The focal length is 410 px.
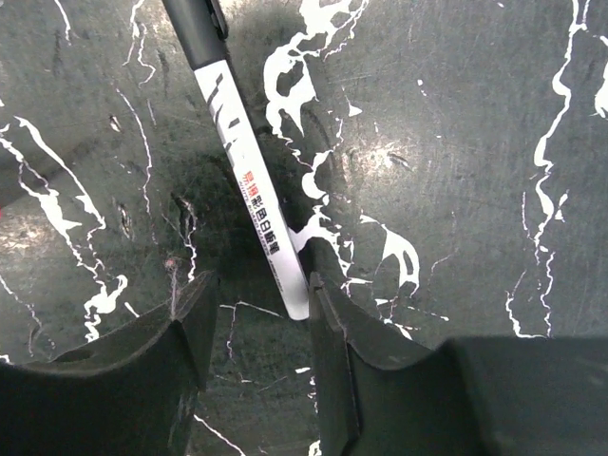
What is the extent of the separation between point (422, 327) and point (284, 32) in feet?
0.408

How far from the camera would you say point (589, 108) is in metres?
0.141

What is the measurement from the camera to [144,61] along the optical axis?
12.3 centimetres

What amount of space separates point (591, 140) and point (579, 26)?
0.125 ft

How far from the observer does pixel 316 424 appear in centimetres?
19.2

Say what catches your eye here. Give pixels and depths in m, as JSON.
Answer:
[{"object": "marker", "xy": [245, 152], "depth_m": 0.127}]

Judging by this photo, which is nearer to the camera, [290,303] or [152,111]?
[152,111]

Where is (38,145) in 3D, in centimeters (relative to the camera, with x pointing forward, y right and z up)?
(13.1, -8.8, 2.7)

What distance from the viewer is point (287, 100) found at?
0.432 feet

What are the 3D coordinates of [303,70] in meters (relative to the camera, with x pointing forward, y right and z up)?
(0.128, 0.000, 0.049)

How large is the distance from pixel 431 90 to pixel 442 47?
0.013m

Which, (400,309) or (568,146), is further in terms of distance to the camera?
(400,309)

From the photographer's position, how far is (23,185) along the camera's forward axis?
0.136 metres

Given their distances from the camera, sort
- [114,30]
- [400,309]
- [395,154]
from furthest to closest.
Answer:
1. [400,309]
2. [395,154]
3. [114,30]

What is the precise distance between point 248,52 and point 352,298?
3.85 inches

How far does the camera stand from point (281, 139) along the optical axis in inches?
5.38

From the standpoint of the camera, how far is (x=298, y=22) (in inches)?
4.83

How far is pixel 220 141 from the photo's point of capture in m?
0.135
